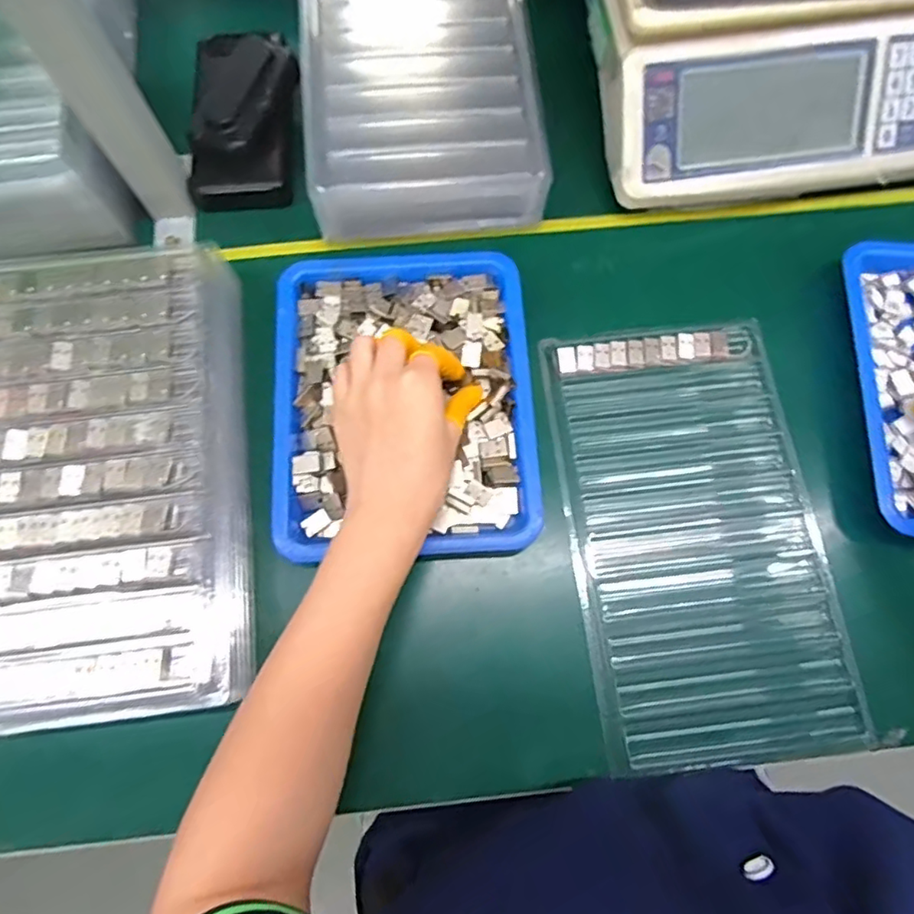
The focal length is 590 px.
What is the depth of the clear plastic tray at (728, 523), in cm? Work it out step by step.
Endpoints: (665, 332), (743, 766)
Physical size ≈ 29.9 cm
Size in the image = √((743 - 665)² + (766 - 332)²) = 441 px
Distance from the camera = focal length × physical size / size in the image = 590 × 29.9 / 441 = 40.0 cm
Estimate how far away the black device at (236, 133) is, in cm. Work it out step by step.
Endpoints: (248, 32), (238, 210)
Physical size ≈ 14.0 cm
Size in the image = √((248 - 238)² + (210 - 32)²) = 178 px
Distance from the camera = focal length × physical size / size in the image = 590 × 14.0 / 178 = 46.4 cm
